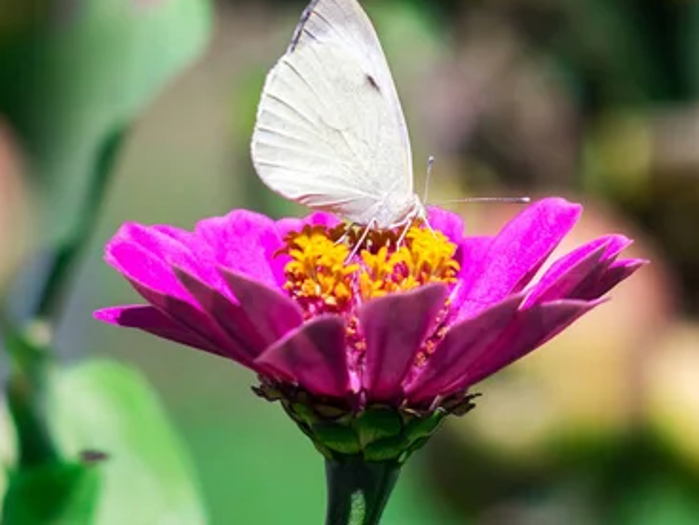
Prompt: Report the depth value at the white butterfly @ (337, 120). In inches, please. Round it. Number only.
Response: 16

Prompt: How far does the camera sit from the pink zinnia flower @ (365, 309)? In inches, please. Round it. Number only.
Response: 13

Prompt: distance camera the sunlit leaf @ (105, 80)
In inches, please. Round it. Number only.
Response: 19

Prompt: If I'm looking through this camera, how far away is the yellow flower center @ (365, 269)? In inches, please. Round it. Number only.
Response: 16

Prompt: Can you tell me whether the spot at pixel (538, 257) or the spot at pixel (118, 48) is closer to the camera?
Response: spot at pixel (538, 257)

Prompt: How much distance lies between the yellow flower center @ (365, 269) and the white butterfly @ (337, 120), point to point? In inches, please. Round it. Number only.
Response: 1

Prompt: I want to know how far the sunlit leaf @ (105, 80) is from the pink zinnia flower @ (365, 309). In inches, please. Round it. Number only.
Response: 6

